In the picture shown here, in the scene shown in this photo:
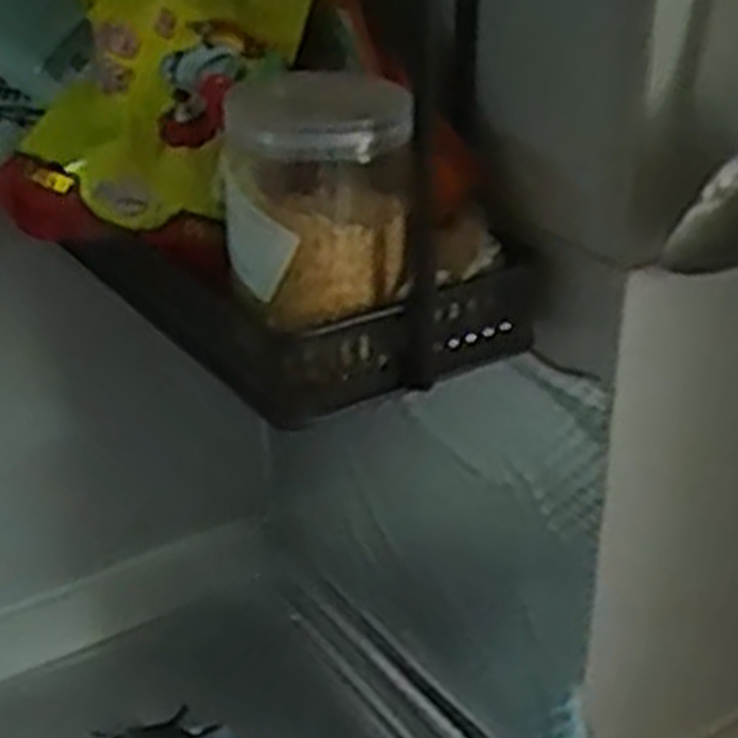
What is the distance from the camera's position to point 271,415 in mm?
544

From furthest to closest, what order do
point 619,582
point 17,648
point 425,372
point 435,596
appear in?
point 17,648, point 435,596, point 619,582, point 425,372

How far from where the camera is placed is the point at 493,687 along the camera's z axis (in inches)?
30.31

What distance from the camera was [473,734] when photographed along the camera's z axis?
79.0 cm

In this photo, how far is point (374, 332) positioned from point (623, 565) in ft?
0.726

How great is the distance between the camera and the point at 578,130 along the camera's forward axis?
56.3 cm

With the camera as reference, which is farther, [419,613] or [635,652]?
[419,613]

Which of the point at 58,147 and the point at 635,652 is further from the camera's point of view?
the point at 635,652

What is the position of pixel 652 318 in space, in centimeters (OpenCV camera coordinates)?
(13.9, -2.5, 58.3)

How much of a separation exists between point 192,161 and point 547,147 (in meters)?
0.178

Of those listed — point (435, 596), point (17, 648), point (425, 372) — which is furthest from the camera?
point (17, 648)

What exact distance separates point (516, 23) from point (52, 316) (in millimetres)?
465

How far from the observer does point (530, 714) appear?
743 millimetres

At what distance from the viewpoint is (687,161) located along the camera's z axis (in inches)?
21.37

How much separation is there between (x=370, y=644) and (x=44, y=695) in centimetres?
27.6

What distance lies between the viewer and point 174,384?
3.327 ft

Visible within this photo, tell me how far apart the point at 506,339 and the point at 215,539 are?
0.474 meters

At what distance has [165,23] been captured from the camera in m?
0.607

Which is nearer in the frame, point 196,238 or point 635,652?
point 196,238

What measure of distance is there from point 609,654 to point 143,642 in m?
0.437

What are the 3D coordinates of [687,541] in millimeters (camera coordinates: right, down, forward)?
(188, 102, 694)

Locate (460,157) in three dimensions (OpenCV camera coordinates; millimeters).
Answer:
(46, -107, 599)

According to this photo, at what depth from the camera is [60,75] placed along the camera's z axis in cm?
65.2
